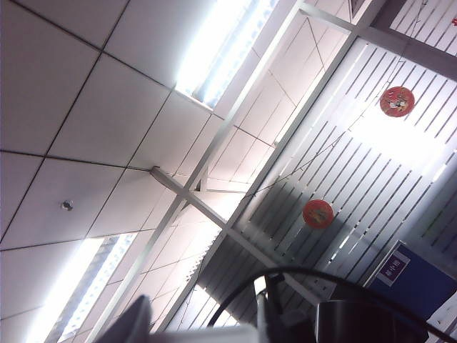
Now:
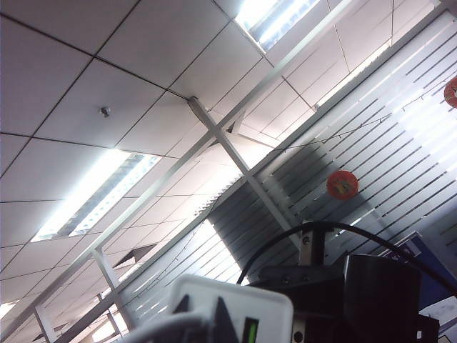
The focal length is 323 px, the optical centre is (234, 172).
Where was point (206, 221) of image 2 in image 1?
[197, 286]
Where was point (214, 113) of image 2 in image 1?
[179, 175]
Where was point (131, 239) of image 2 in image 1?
hidden
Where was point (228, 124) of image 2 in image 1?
[194, 184]
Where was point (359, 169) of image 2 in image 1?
[328, 194]
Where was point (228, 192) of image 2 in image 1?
[211, 250]
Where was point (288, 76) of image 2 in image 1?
[241, 124]
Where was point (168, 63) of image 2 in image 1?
[121, 143]
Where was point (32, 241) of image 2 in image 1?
out of view
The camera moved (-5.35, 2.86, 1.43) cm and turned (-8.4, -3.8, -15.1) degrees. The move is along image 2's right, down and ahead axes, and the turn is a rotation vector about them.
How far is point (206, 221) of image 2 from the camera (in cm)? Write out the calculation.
Same point in image 1: (197, 286)
Lens distortion: small
With the camera's turn undone = (197, 286) rotated by (8.4, 3.8, 15.1) degrees = (198, 225)
Disparity in x = 198 − 206 = -8 px, too small to triangulate
Estimated depth ≈ 214.7 cm
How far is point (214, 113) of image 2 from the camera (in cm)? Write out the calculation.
Same point in image 1: (179, 175)
Lens distortion: small
With the camera's turn undone = (179, 175) rotated by (8.4, 3.8, 15.1) degrees = (207, 116)
Disparity in x = 207 − 214 = -7 px, too small to triangulate
Estimated depth ≈ 249.7 cm
